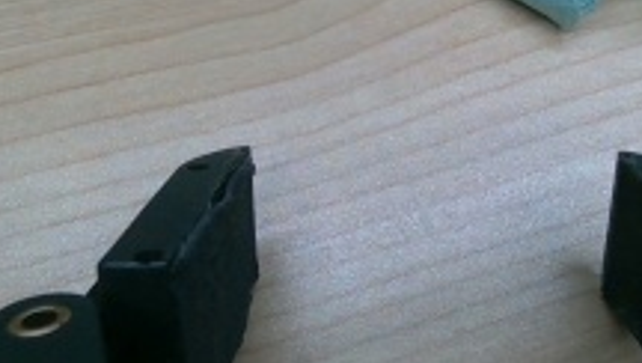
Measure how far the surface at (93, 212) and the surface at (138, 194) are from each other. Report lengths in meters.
approx. 0.008 metres

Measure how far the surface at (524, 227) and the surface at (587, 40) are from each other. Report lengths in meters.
approx. 0.046 metres

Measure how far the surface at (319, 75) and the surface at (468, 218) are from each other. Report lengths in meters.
approx. 0.041 metres

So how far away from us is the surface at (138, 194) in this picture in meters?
approx. 0.116 metres

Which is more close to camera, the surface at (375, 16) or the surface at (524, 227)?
the surface at (524, 227)

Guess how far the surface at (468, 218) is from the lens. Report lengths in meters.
approx. 0.110 metres

